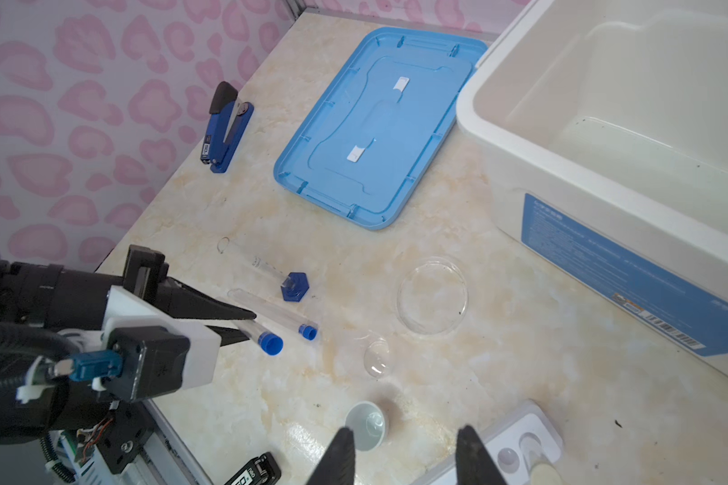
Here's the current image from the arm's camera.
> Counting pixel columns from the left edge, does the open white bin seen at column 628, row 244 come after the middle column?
yes
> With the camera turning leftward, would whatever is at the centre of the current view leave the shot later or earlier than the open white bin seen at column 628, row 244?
later
